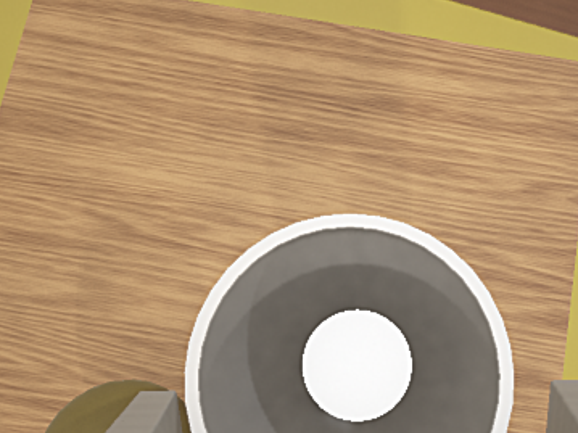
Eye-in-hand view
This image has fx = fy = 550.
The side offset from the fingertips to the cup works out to 0.5 cm left.
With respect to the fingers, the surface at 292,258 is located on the left.
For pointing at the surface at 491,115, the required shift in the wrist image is up.
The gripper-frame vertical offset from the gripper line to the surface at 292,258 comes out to 3.1 cm up.
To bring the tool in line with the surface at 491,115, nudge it right.
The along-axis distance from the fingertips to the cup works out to 9.4 cm.
